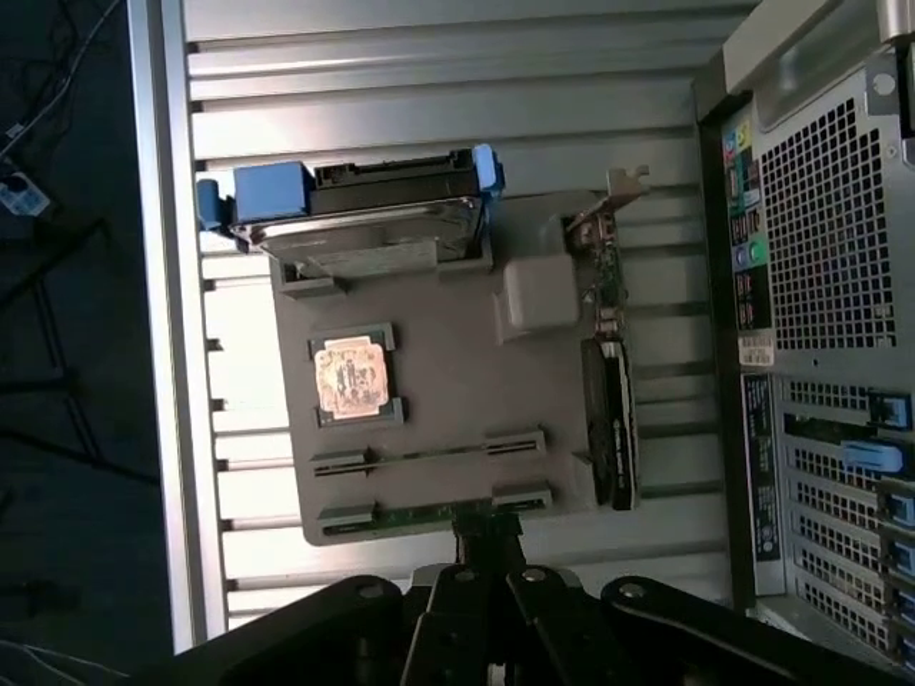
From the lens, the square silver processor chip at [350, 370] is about 0.350 m away.
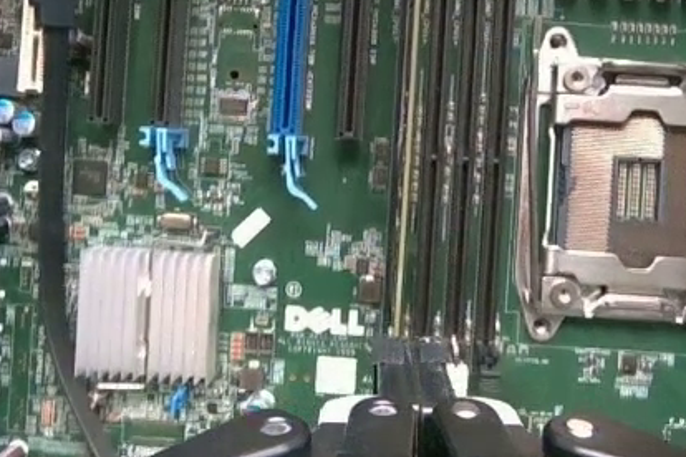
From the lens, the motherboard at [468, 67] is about 0.216 m away.
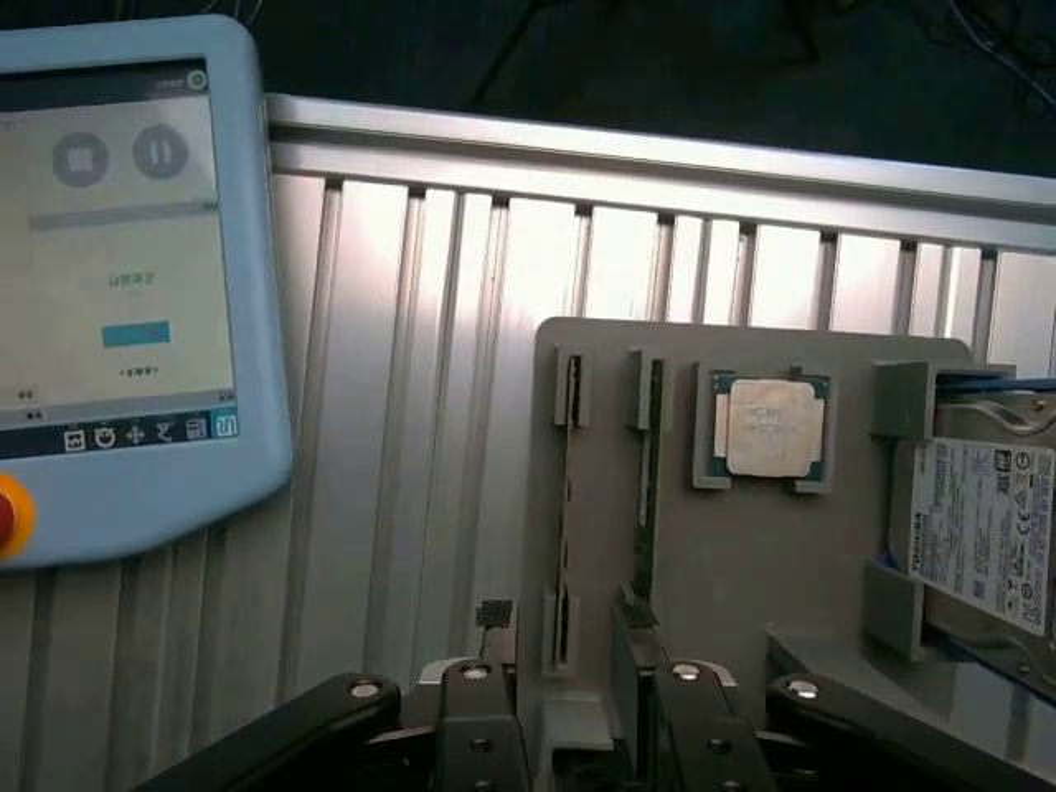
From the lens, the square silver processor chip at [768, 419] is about 0.290 m away.
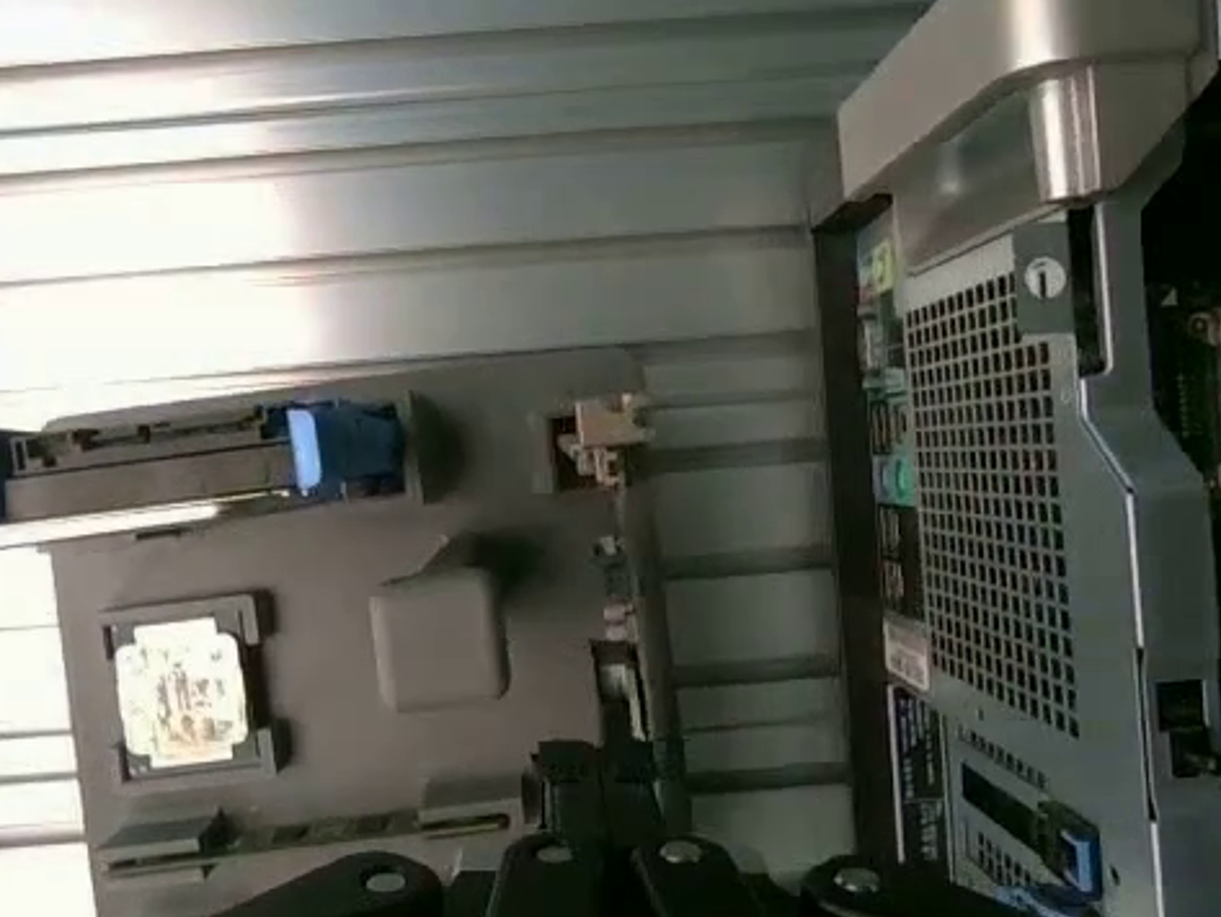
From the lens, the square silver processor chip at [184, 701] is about 0.349 m away.
